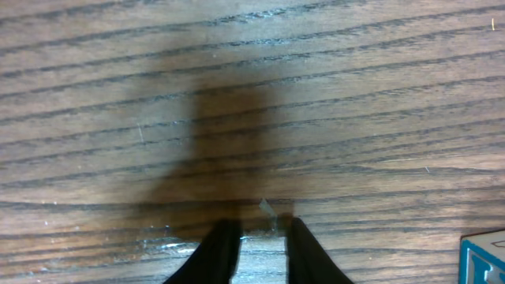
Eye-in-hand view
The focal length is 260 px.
The gripper is lined up with the blue-faced cube once it moves 4 inches to the right and 0 inches down.
